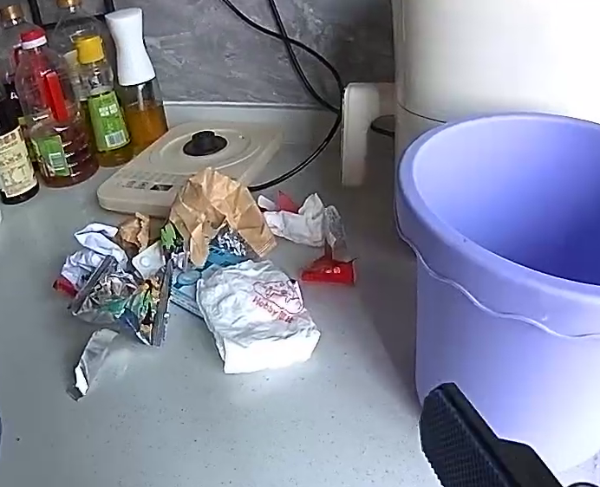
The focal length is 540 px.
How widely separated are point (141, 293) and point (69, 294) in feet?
0.33

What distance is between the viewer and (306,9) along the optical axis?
617mm

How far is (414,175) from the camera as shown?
276 millimetres

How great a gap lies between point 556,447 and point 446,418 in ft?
0.69

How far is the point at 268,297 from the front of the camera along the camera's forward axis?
0.41 metres

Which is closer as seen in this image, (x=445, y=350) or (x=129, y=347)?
(x=445, y=350)

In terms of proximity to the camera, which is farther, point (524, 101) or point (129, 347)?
point (129, 347)

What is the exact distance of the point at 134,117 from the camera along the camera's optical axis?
70.0 centimetres

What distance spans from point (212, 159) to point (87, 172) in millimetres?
192

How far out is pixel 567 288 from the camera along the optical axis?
187 mm

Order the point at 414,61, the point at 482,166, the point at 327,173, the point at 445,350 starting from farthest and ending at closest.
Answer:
the point at 327,173 > the point at 414,61 > the point at 482,166 > the point at 445,350

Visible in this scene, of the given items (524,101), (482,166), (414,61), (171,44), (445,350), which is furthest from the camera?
(171,44)

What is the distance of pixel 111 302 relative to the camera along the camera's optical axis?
382 mm

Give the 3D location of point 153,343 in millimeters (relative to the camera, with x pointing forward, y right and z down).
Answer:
(399, -112, 79)

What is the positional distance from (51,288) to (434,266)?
0.40 meters

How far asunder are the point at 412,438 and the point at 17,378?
1.017 feet

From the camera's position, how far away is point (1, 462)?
1.028ft

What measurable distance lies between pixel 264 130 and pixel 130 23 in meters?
0.23

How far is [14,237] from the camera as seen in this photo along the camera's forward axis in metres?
0.57

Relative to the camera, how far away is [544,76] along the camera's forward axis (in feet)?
1.16

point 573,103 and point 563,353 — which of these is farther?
point 573,103

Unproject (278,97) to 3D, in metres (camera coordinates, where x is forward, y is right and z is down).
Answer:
(0.701, -0.025, -0.196)

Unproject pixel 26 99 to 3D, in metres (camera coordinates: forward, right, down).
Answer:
(0.608, -0.350, -0.190)
